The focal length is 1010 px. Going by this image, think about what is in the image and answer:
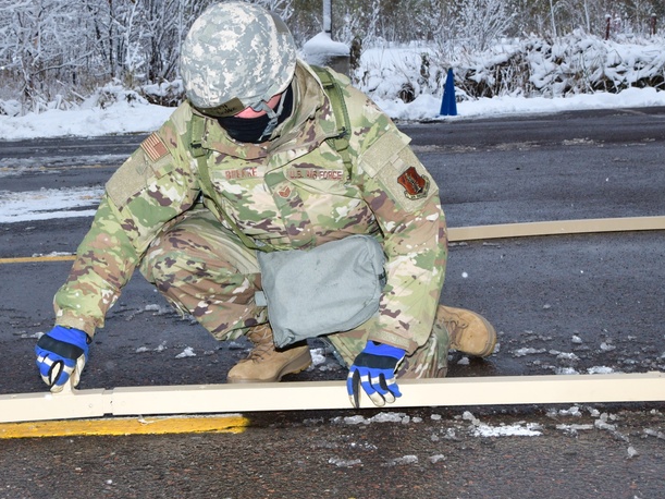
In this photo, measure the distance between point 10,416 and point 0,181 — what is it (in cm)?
702

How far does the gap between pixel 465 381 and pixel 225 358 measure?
114 centimetres

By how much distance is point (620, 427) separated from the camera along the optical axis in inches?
116

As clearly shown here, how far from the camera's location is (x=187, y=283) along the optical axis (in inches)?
130

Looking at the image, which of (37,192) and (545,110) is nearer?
(37,192)

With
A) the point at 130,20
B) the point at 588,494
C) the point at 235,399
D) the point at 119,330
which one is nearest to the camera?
the point at 588,494

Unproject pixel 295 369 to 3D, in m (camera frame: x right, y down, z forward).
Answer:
(-0.13, 0.43, 3.59)

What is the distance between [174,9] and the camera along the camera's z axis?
24991mm

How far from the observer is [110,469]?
9.01ft

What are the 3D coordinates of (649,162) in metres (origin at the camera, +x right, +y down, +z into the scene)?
(2.86, -0.78, 9.33)

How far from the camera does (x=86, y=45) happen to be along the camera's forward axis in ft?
85.0

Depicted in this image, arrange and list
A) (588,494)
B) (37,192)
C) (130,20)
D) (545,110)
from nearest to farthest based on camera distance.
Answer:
(588,494), (37,192), (545,110), (130,20)

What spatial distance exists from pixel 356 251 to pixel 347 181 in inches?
9.3

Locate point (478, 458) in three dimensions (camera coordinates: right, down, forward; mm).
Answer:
(394, 564, 2754)

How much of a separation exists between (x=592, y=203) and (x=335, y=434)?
4800 mm

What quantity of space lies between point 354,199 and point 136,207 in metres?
0.66

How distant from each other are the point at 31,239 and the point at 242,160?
148 inches

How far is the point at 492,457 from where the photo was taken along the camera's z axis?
109 inches

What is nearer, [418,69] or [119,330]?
[119,330]

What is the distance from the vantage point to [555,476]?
8.62 feet

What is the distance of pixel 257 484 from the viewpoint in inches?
103

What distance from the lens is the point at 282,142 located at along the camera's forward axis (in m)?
2.90

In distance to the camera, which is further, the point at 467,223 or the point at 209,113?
the point at 467,223
